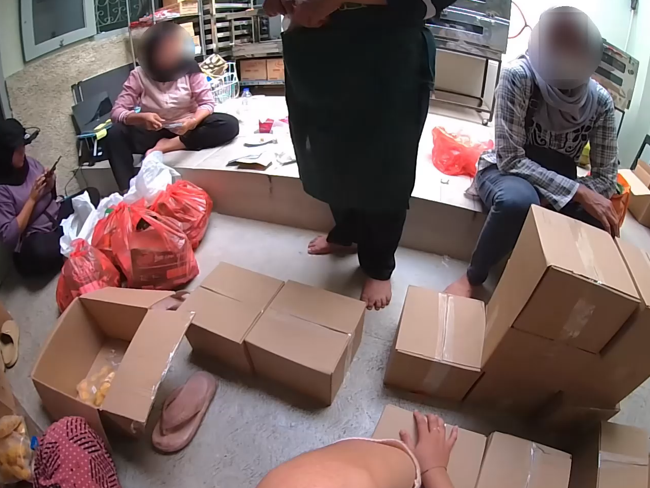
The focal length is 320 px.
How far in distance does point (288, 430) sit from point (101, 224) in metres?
1.070

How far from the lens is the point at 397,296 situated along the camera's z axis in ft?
3.413

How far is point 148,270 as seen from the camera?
0.949 meters

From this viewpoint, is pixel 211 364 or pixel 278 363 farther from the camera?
pixel 211 364

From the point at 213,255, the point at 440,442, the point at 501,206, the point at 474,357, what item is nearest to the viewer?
the point at 440,442

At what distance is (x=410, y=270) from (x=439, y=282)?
0.125 m

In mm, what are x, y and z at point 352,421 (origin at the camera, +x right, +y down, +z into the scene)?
(68, 445, 701)

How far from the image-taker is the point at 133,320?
0.850 m

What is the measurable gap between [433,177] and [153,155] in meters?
1.230

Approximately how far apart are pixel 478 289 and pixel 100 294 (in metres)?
1.295

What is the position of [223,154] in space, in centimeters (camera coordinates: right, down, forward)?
(-49.2, -44.4, 143.6)

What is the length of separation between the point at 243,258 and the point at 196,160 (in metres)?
0.594

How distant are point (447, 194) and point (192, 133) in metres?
1.344

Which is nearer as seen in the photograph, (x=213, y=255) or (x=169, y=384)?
(x=169, y=384)

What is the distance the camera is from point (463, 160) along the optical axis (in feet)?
4.116

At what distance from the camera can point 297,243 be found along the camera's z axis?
130.8cm

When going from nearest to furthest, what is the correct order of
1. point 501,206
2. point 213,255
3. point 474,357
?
point 474,357 → point 501,206 → point 213,255

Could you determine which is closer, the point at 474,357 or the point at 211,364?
the point at 474,357

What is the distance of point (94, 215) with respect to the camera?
1164mm

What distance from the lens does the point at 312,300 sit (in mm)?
822

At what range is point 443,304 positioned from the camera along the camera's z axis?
2.606 feet

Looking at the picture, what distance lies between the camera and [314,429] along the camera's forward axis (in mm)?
684

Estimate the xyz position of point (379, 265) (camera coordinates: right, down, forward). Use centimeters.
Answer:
(18.2, 7.2, 104.0)
